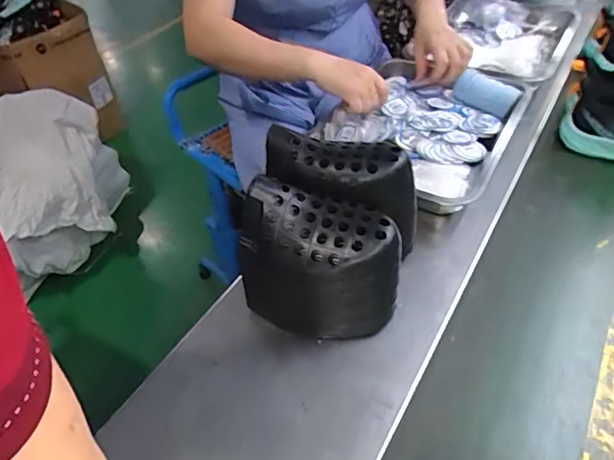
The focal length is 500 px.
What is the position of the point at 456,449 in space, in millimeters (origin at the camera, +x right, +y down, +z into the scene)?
(143, 210, 472)

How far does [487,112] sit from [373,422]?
1.708 ft

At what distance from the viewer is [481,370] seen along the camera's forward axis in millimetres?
531

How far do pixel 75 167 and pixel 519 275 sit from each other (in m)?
1.227

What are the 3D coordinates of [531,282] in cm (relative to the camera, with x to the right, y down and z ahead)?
(27.4, 6.4, 60.4)

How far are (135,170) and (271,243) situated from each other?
1.425 m

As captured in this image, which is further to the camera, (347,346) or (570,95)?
(570,95)

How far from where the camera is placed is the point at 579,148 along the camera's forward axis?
749mm

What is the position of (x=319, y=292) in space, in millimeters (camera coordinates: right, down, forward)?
(12, 60, 479)

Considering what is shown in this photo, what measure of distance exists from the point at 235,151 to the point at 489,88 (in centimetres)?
49.5

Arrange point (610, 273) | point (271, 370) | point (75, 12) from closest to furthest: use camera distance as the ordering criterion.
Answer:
point (271, 370) < point (610, 273) < point (75, 12)

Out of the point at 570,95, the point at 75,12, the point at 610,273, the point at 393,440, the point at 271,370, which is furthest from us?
the point at 75,12

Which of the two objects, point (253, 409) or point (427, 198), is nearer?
point (253, 409)

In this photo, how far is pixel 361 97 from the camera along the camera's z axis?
71.5cm

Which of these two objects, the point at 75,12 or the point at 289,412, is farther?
the point at 75,12

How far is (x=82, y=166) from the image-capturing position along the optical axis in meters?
1.396

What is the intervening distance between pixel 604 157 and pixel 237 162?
25.64 inches

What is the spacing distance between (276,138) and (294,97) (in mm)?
416

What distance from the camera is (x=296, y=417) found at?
467 mm

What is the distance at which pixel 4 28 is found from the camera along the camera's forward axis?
1.689m

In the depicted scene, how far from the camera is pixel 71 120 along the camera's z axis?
4.554 ft

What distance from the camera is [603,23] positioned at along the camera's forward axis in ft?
2.865

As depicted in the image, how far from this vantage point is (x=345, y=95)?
69.8 cm
